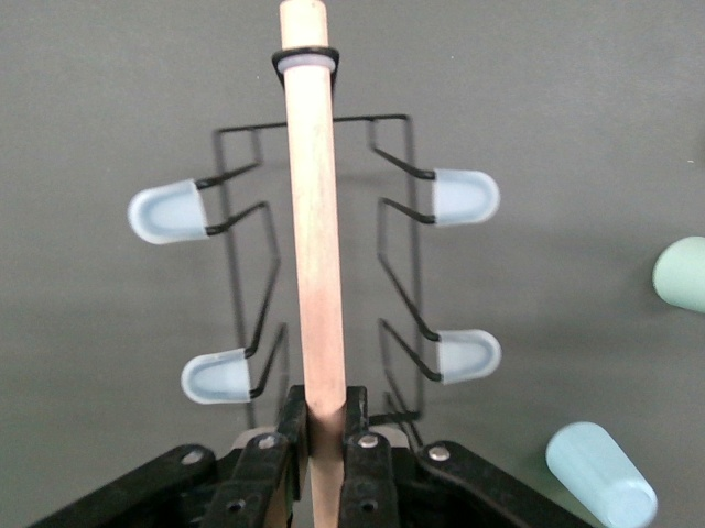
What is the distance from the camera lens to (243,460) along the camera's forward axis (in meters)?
0.110

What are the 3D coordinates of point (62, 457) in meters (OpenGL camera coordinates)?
(-0.310, -0.199, -0.447)

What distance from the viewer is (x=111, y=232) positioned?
405 mm

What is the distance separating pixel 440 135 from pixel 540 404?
307 mm

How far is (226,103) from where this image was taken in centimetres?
38.9

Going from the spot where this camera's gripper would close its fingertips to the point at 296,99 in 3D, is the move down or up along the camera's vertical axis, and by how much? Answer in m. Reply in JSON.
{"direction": "up", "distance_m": 0.110}

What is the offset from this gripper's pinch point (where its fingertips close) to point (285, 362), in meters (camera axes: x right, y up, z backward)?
(-0.062, -0.034, -0.275)

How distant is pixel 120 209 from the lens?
0.401m

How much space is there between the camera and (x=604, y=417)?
0.472 meters

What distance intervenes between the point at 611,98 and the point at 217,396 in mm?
442

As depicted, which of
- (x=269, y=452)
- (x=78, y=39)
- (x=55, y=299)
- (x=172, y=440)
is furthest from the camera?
(x=172, y=440)

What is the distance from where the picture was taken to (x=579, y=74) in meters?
0.402

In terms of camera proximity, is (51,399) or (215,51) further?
(51,399)

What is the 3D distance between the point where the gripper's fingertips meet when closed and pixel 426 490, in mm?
63

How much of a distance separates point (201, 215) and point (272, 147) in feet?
0.878

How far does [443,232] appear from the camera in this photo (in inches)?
16.67

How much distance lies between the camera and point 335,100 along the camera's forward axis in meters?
0.394

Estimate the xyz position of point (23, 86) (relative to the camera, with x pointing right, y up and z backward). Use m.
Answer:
(-0.294, 0.162, -0.375)

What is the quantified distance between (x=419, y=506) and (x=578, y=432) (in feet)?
1.410

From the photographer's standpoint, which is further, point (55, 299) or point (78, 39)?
point (55, 299)

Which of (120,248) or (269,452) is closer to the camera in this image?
(269,452)

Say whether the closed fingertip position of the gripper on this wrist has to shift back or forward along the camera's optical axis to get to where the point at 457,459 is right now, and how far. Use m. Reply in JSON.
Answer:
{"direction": "back", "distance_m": 0.056}

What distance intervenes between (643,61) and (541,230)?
183 millimetres

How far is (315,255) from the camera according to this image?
0.425ft

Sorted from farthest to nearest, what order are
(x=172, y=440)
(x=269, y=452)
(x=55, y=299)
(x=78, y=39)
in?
(x=172, y=440) → (x=55, y=299) → (x=78, y=39) → (x=269, y=452)

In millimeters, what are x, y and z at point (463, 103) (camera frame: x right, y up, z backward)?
(101, 156, -401)

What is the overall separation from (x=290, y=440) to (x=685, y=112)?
49.1 cm
